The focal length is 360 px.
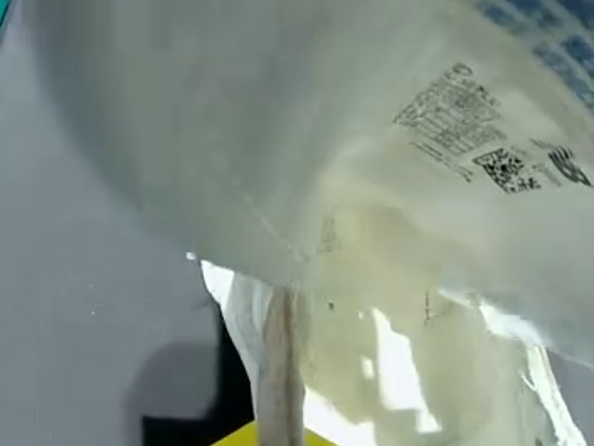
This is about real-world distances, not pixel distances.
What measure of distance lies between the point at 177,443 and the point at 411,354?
11.6 cm

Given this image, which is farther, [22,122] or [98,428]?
[22,122]

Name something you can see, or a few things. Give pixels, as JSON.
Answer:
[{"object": "tongue", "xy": [473, 91]}]

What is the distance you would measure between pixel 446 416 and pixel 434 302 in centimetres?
5.5

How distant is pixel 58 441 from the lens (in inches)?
4.87

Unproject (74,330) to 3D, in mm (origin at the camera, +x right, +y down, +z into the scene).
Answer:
(-111, 48, 146)

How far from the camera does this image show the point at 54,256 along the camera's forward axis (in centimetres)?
15.8

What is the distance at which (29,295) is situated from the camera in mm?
149

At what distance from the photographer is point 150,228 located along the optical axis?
169 mm

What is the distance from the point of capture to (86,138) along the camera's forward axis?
185mm

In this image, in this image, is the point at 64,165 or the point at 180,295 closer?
the point at 180,295

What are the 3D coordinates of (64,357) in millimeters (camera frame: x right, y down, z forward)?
(-117, 61, 141)

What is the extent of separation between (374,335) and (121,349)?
0.386 feet

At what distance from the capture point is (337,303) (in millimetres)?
149

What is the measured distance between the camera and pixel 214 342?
0.151 metres

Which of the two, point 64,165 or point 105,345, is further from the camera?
point 64,165

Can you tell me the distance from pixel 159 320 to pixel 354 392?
0.310 ft

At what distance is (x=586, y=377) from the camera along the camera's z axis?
0.159m
